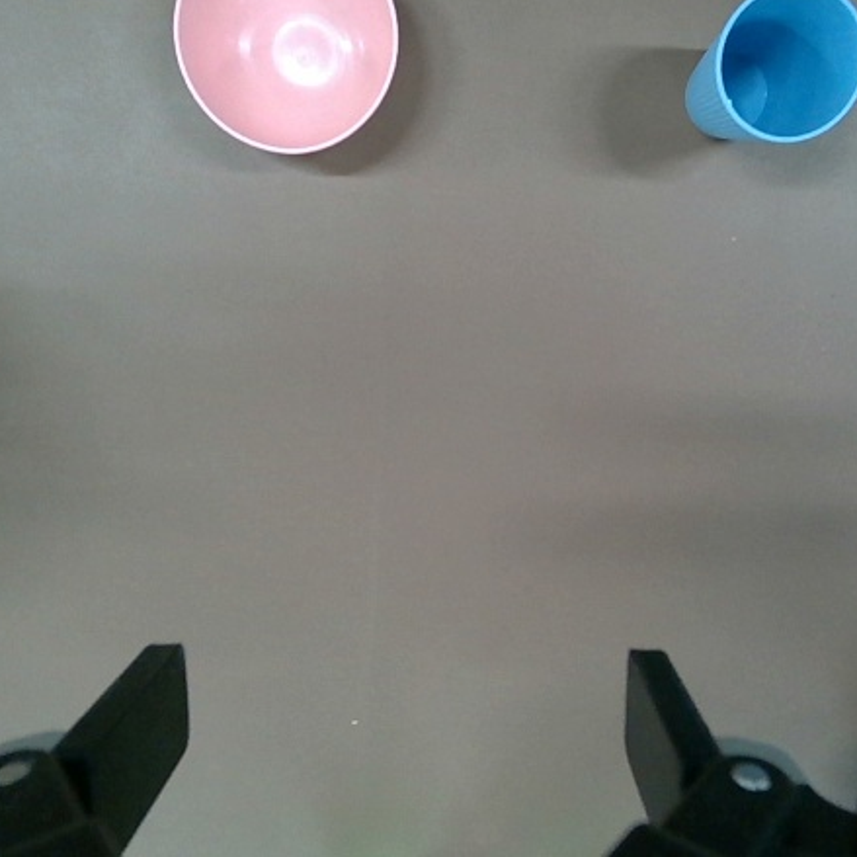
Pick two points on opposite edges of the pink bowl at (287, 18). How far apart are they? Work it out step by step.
Real size ≈ 13.7 cm
Opposite edges: (174, 37), (397, 37)
Size in the image = 397 - 174 = 223 px
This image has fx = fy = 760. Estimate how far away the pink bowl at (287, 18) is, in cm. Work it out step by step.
Distance = focal length * real size / size in the image = 760 * 13.7 / 223 = 46.7 cm
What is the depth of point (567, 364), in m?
0.55
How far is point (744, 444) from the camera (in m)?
0.56
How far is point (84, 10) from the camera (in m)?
0.50
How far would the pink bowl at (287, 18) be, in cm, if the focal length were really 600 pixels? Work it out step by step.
Distance = focal length * real size / size in the image = 600 * 13.7 / 223 = 36.9 cm
